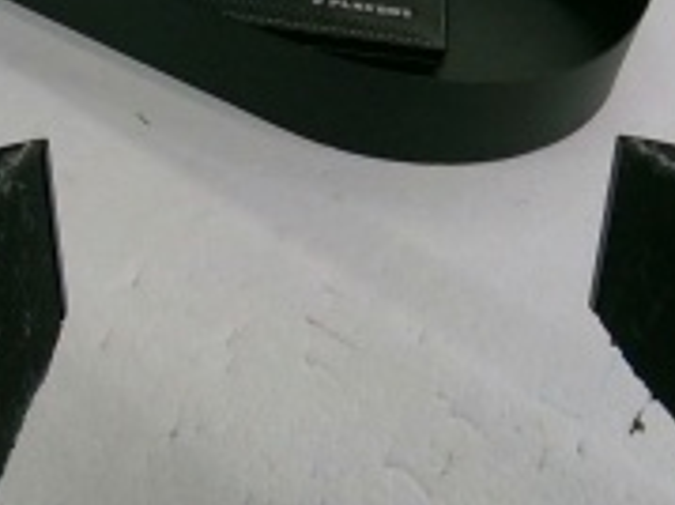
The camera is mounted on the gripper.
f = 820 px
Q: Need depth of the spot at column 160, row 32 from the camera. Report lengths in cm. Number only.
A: 23.7
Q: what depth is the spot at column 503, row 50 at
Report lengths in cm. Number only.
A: 28.2
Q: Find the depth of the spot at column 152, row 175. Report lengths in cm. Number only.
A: 22.0
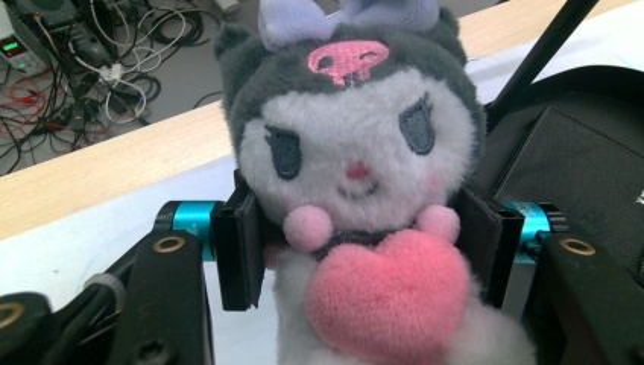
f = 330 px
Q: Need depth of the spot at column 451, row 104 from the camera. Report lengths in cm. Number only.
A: 8.2
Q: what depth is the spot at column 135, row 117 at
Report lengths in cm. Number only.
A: 113.2
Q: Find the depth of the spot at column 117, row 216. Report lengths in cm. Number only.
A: 23.6
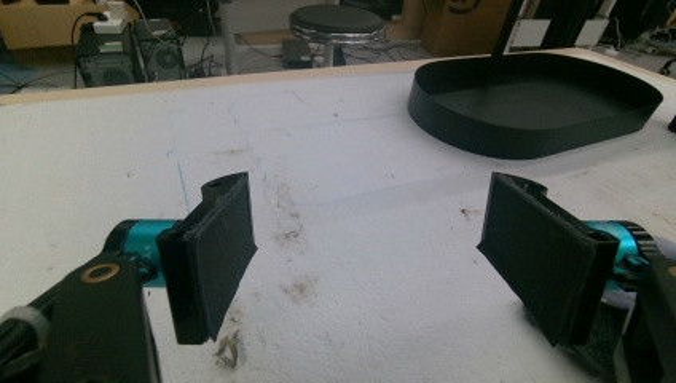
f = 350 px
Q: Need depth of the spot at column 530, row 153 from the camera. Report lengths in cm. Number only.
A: 29.3
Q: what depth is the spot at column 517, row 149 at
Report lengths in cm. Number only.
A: 28.8
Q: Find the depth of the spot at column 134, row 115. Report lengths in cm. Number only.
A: 30.4
